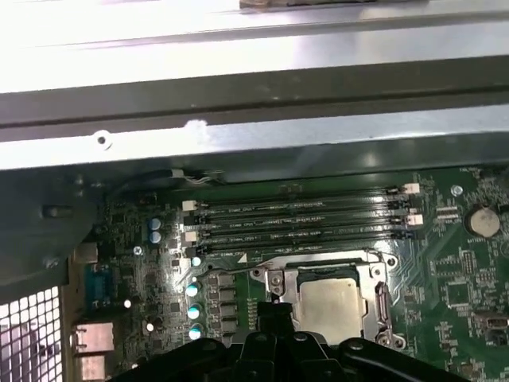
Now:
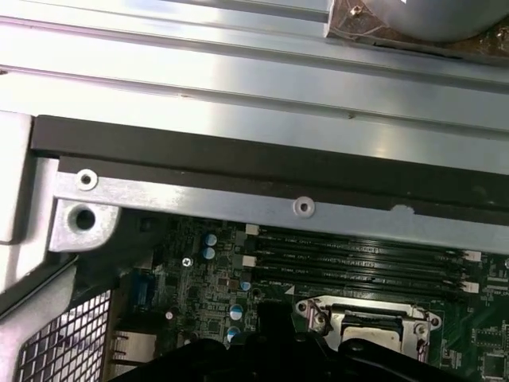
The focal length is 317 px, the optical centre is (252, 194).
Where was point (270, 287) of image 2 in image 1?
[223, 259]
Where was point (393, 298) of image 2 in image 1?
[344, 246]
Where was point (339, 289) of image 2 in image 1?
[289, 248]
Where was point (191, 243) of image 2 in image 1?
[139, 231]
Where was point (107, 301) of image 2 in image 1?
[56, 297]
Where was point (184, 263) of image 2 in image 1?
[136, 251]
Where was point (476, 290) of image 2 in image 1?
[421, 221]
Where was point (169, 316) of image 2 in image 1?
[128, 304]
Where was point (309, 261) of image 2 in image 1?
[255, 226]
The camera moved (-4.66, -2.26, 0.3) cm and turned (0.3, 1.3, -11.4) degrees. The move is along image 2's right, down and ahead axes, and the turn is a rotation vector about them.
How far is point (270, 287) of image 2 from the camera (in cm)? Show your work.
Same point in image 1: (223, 259)
Lens distortion: small
Without the rotation = (223, 259) rotated by (-0.3, -1.3, 11.4) degrees = (203, 253)
Parallax in x = 203 − 270 = -67 px
Pixels from centre = 203 − 252 = -49 px
Depth = (focal length × move right − pixels from centre × move ahead) ÷ parallax = (317 × (-4.66) − (-49) × 0.3) ÷ (-67) = (-1477.22 − (-14.7)) ÷ (-67) = -1462.52 ÷ (-67) = 21.8 cm
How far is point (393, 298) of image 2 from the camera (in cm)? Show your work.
Same point in image 1: (344, 246)
Lens distortion: small
Without the rotation = (344, 246) rotated by (-0.3, -1.3, 11.4) degrees = (324, 264)
Parallax in x = 324 − 393 = -69 px
Pixels from centre = 324 − 252 = 72 px
Depth = (focal length × move right − pixels from centre × move ahead) ÷ parallax = (317 × (-4.66) − 72 × 0.3) ÷ (-69) = (-1477.22 − 21.6) ÷ (-69) = -1498.82 ÷ (-69) = 21.7 cm
